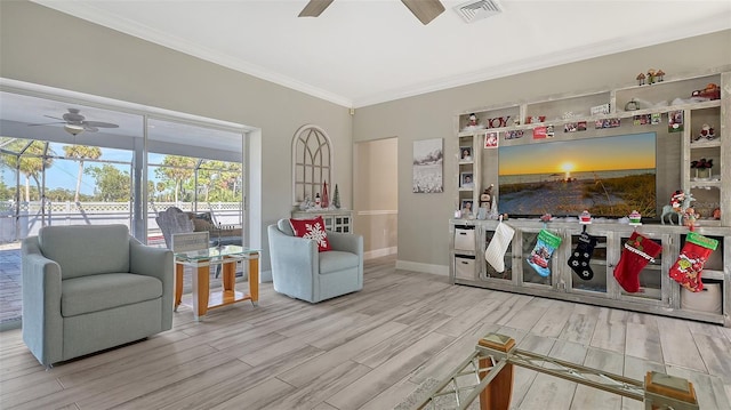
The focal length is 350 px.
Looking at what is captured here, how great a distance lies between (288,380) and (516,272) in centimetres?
294

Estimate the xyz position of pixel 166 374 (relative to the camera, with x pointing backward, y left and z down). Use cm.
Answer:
(-213, 122, 104)

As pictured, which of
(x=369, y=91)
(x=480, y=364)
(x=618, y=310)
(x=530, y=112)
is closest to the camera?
(x=480, y=364)

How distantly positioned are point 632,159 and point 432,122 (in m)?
2.42

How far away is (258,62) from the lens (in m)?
4.23

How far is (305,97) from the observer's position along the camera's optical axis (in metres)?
5.11

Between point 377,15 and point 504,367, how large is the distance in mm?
3004

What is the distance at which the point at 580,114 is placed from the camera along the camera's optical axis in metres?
3.87

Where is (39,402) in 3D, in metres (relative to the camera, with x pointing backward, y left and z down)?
(-1.83, 1.72, 1.04)

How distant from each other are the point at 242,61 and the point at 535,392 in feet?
14.2

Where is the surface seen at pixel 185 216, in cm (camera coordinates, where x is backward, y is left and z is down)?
(-402, 209, 13)

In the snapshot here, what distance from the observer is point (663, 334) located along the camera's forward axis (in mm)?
2803

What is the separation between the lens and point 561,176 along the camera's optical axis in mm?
3982

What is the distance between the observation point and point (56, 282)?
219 cm

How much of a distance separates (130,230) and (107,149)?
0.84 m

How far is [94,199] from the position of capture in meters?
3.35

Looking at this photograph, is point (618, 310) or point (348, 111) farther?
point (348, 111)

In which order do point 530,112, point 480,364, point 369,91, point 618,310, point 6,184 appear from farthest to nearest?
point 369,91, point 530,112, point 618,310, point 6,184, point 480,364

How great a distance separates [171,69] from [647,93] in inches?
194

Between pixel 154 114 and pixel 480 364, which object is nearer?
pixel 480 364

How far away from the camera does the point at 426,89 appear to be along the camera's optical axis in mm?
5062

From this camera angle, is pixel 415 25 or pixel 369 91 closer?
pixel 415 25

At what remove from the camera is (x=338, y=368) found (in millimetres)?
2201
